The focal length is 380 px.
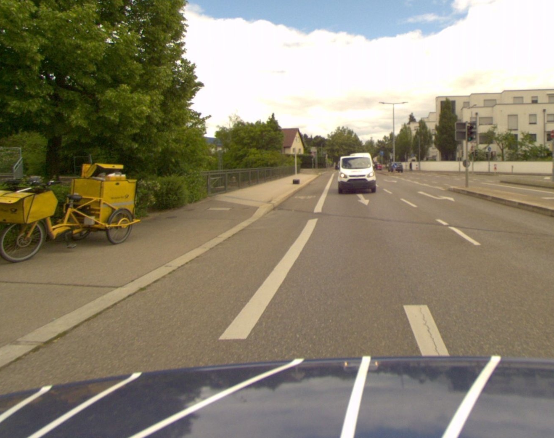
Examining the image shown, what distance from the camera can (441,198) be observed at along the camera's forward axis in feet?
52.7

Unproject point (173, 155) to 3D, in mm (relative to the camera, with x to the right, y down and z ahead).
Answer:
(-3413, -2271, 14375)

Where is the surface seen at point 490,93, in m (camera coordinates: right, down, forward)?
(32.95, -19.10, 51.95)

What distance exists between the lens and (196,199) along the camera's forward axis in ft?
49.7

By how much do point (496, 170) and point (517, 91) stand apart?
19339mm

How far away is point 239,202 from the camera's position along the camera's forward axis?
52.9ft

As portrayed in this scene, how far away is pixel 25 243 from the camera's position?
6.90m

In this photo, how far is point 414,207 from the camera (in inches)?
527

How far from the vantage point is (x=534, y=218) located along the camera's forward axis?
372 inches

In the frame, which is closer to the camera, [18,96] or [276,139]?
[18,96]

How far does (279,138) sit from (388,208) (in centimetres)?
5091

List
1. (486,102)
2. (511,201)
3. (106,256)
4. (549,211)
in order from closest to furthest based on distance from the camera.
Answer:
(106,256) < (549,211) < (511,201) < (486,102)

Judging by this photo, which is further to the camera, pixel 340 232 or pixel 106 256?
pixel 340 232

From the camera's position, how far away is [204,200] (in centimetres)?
1580

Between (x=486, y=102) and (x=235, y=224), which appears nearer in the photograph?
(x=235, y=224)

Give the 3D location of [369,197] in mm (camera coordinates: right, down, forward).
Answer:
(4544, -991, 18176)

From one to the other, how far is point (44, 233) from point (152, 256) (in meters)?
1.64

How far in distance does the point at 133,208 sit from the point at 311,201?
380 inches

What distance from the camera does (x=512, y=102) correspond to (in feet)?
162

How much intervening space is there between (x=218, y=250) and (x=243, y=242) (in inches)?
32.3

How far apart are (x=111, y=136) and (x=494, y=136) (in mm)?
51877

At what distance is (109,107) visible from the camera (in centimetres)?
843

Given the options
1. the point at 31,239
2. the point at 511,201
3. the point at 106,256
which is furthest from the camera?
the point at 511,201
